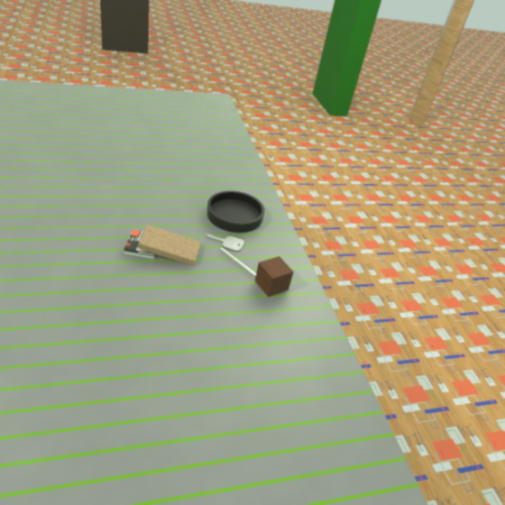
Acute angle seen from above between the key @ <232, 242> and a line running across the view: 17 degrees
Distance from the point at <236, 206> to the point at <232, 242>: 3.6 in
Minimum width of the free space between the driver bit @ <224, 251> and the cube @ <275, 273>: 0.2 in
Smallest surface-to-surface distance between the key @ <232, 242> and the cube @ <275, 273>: 2.3 in
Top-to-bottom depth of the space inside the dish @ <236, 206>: 0.5 in
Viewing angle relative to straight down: 51 degrees
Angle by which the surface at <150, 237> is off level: 10 degrees
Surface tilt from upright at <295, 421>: 90 degrees
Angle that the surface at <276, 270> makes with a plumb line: 90 degrees
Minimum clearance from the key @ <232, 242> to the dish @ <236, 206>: 0.5 in
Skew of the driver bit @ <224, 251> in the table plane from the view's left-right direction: 44 degrees
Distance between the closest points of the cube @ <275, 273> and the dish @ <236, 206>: 3.7 in
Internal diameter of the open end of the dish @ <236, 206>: 3.1 in
